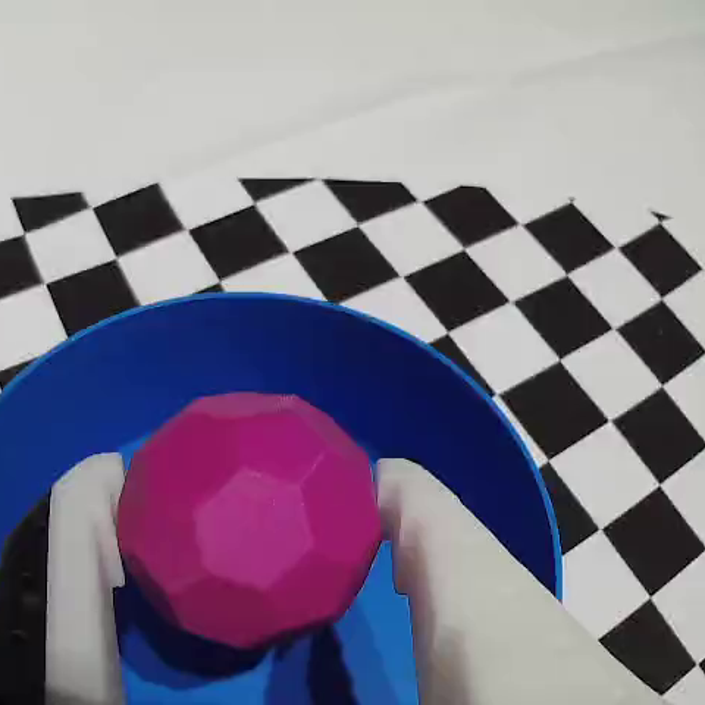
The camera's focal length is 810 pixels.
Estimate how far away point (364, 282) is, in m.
0.196
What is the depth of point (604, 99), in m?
0.243
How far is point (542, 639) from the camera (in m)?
0.074
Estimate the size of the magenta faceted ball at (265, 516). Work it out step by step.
Real size ≈ 3.6 cm
Opposite edges: (120, 540), (375, 498)
Size in the image = √((375 - 120)² + (540 - 498)²) = 258 px
